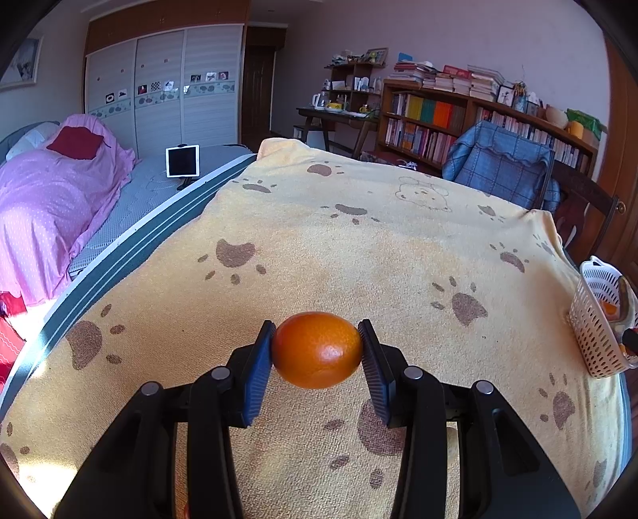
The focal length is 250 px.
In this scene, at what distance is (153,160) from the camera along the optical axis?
1.714 m

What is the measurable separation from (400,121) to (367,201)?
1.755 meters

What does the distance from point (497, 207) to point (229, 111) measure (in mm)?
3545

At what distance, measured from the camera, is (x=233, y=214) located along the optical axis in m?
0.278

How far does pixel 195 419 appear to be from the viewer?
0.052m

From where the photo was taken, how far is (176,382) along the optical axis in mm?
130

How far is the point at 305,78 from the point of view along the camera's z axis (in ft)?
10.361

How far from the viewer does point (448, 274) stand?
239 millimetres

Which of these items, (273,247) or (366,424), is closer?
(366,424)

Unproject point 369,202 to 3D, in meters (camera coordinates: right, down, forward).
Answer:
(0.077, -0.088, 0.345)

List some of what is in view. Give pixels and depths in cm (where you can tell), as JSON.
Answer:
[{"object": "round orange tangerine", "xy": [316, 349], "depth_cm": 9.4}, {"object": "white perforated plastic basket", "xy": [594, 339]}]

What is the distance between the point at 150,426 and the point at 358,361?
85 millimetres

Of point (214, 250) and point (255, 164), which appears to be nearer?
point (214, 250)

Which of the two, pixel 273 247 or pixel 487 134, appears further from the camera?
pixel 487 134

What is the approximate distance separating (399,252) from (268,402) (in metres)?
0.198

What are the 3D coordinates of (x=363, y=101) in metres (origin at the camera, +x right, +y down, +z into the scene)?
(0.482, -1.665, 2.098)

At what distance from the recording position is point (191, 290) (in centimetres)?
19.3

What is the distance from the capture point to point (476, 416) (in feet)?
0.165
